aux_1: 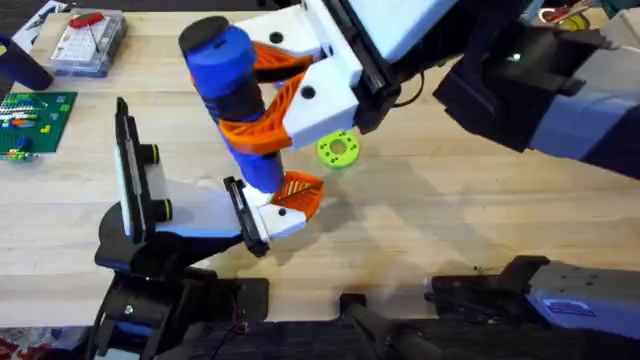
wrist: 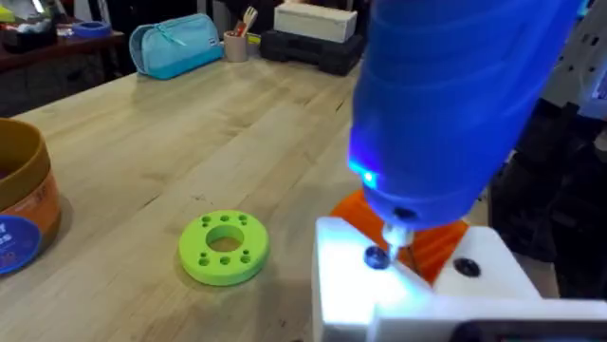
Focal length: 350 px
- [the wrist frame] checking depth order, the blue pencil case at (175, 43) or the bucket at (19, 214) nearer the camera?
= bucket
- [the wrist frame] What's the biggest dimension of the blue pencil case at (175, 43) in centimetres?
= 20.0
